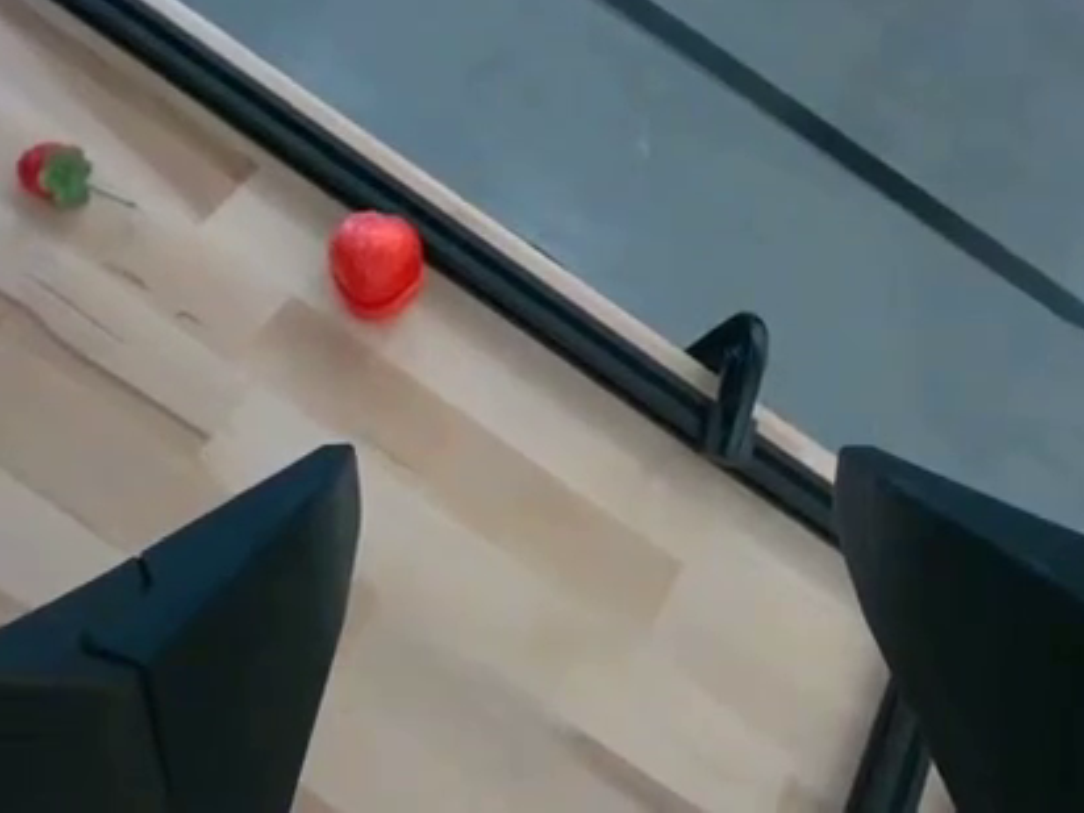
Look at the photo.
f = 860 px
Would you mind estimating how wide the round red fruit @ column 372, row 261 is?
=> Around 4 centimeters
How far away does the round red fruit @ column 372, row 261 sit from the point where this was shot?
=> Around 38 centimeters
